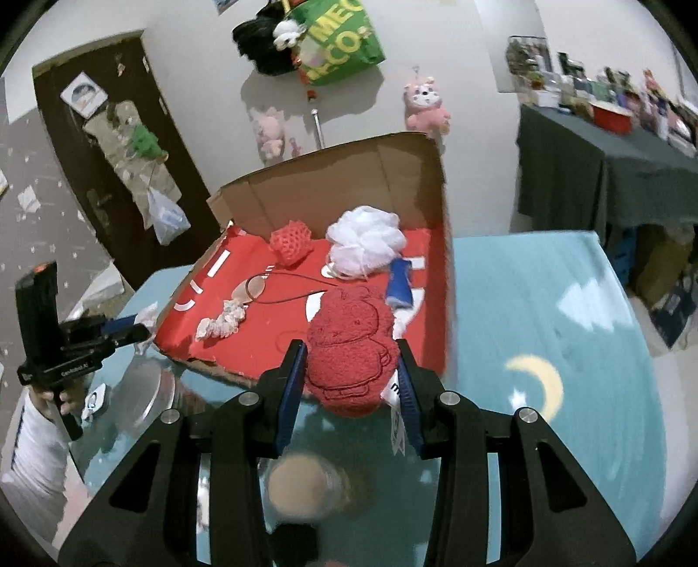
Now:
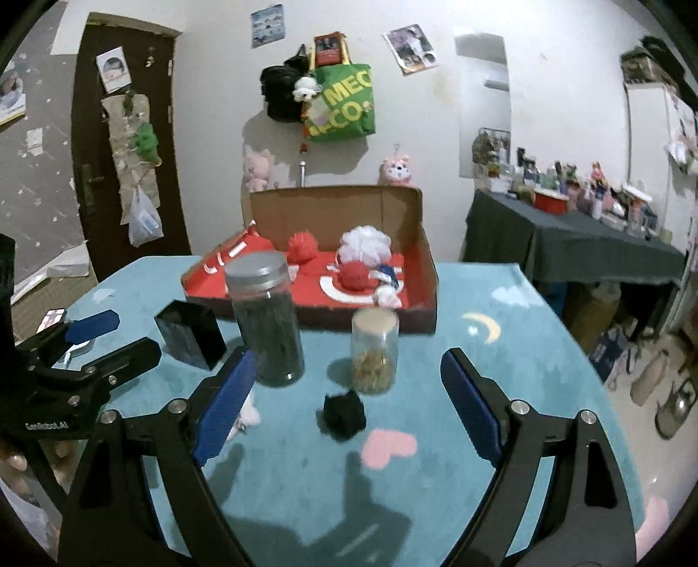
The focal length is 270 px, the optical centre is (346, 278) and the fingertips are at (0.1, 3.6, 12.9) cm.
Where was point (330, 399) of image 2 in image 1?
[272, 540]
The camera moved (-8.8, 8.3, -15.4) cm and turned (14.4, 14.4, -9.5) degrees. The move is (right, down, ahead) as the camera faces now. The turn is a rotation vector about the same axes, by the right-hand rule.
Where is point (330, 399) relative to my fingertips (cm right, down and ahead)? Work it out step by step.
Same point in image 1: (272, 540)
Lens distortion: too large to triangulate
Estimated depth ≈ 19.8 cm
Right of the camera ≈ -1.2 cm
Down from the camera ≈ 9.6 cm
From the fingertips = (right, down, depth) - fingertips = (-1.2, 9.6, 19.8) - (0.1, 3.6, 12.9) = (-1.3, 6.0, 6.9) cm
Between the fingers? no
